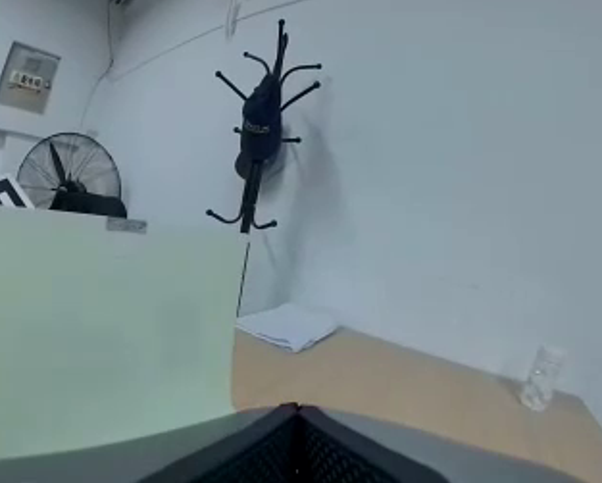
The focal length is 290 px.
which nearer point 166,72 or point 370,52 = point 370,52
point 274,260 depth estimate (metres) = 1.1
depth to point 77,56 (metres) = 2.0
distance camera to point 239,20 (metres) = 1.4
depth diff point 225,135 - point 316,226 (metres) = 0.3
